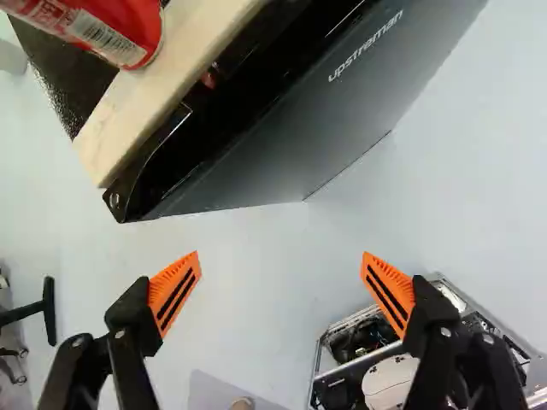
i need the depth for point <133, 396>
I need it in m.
0.078 m

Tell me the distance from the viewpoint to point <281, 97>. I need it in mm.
155 mm

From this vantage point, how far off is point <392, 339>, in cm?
75.1 cm

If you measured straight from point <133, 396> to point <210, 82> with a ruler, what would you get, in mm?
175 mm

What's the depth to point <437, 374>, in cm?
8.6 cm

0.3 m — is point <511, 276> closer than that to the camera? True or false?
False

